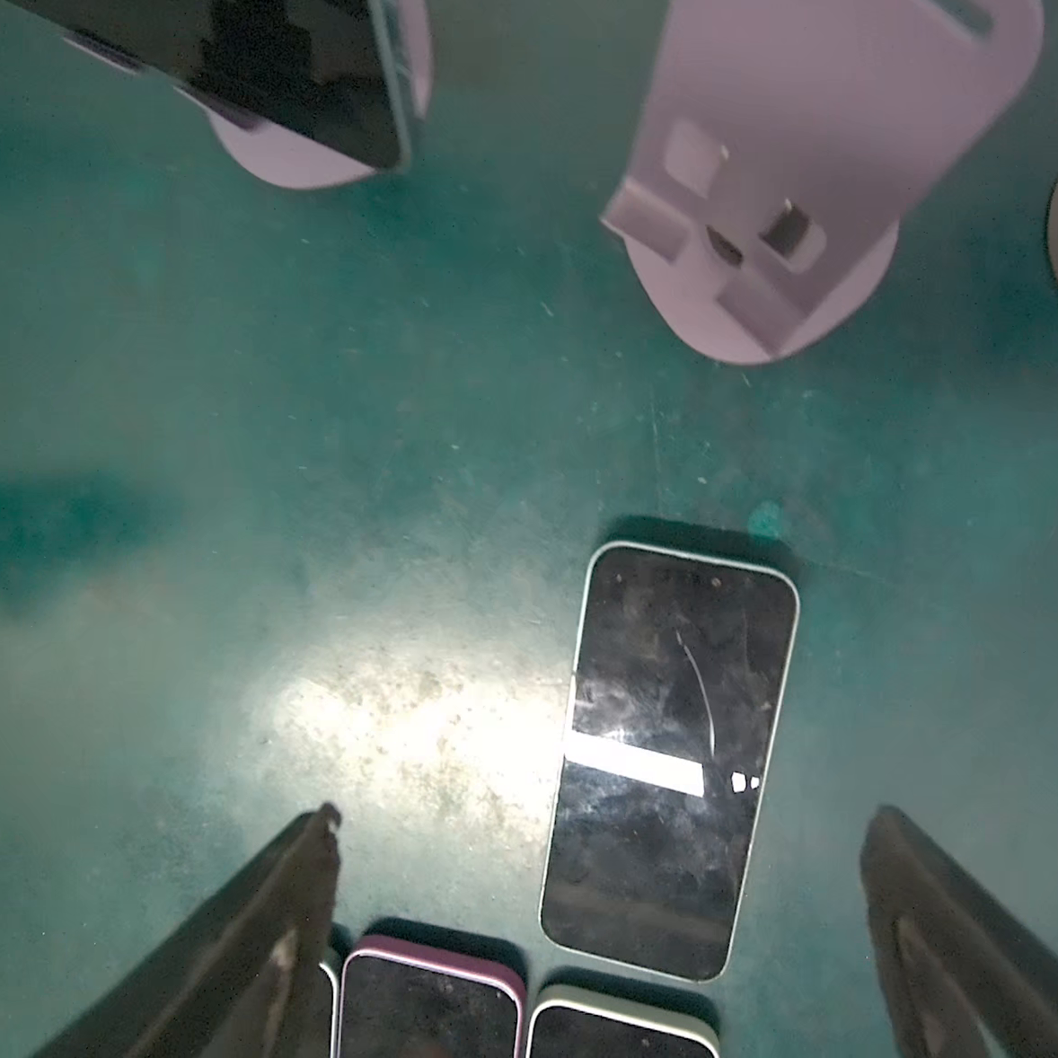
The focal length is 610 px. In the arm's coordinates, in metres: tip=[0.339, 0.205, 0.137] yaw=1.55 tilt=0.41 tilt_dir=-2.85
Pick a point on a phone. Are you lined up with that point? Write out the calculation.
Phone: pixel (685, 644)
Spot straight below the gripper: (636, 625)
Offset right in the picture ≈ 0.017 m
Offset up in the picture ≈ -0.006 m
Picture right, in the arm's axes = (cos(yaw), sin(yaw)) = (cos(1.55), sin(1.55)) = (0.021, 1.000)
Picture up, in the arm's axes = (-sin(yaw), cos(yaw)) = (-1.000, 0.021)
Move = offset right × picture right + offset up × picture up = 0.017 × (0.021, 1.000) + (-0.006) × (-1.000, 0.021) = (0.006, 0.017) m
New position = tip + move = (0.339, 0.205) + (0.006, 0.017) = (0.345, 0.222) m
Distance to move = √(0.006² + 0.017²) = 0.018 m
Lined up (within 0.02 m)? 0.018 < 0.02, so yes
